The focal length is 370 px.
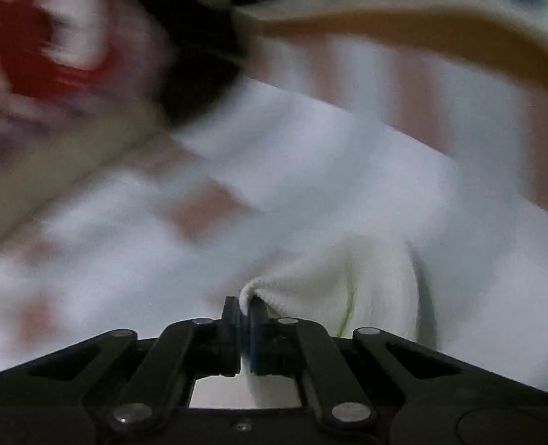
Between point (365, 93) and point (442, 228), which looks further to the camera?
point (365, 93)

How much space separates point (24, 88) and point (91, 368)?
44.0 centimetres

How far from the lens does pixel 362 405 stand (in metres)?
0.061

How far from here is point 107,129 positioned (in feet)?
1.462

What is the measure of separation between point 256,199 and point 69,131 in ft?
0.935

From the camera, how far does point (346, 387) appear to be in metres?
0.066

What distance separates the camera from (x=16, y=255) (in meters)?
0.380

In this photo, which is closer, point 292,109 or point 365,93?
point 365,93

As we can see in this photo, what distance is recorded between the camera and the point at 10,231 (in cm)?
43.0

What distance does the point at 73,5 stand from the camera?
334 mm

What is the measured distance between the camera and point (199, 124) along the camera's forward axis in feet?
1.478

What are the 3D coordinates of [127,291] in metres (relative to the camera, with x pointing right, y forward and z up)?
(-0.116, 0.278, -0.055)

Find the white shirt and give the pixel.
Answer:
[325,284]

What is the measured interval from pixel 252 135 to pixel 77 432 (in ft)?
1.175

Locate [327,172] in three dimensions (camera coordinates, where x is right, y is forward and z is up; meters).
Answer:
(0.045, 0.304, 0.041)

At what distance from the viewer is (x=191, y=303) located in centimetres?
25.1

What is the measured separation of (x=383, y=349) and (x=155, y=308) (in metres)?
0.209
